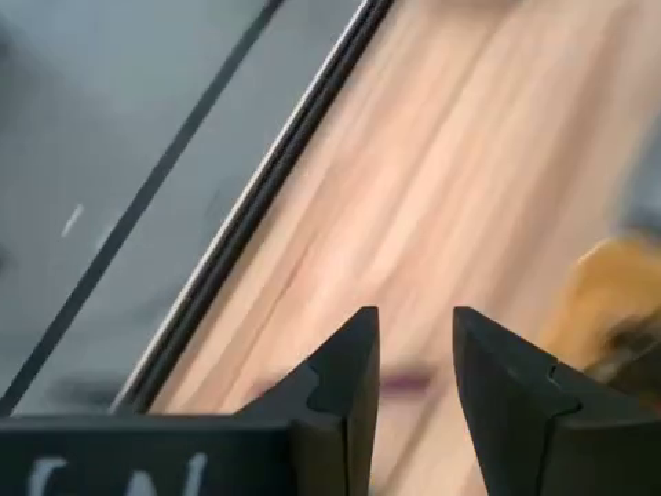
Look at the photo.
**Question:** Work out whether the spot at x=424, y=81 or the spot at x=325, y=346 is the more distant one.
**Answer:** That's the spot at x=424, y=81.

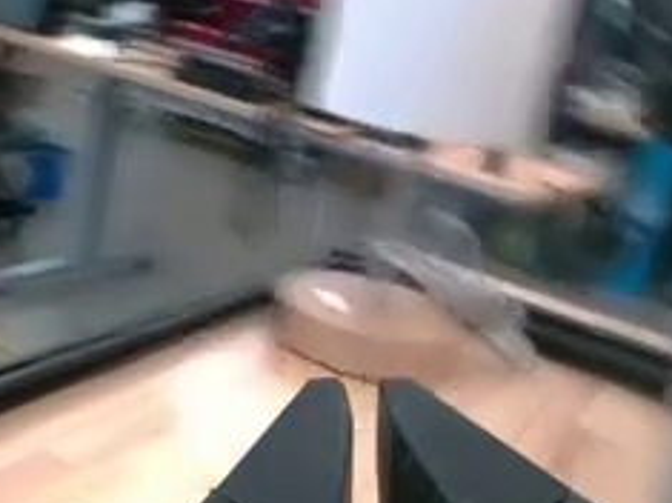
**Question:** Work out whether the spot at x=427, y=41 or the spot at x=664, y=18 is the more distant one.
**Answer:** That's the spot at x=664, y=18.

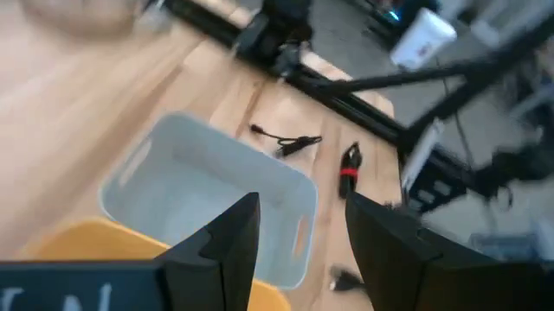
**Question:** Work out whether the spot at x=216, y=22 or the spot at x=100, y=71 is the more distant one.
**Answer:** That's the spot at x=216, y=22.

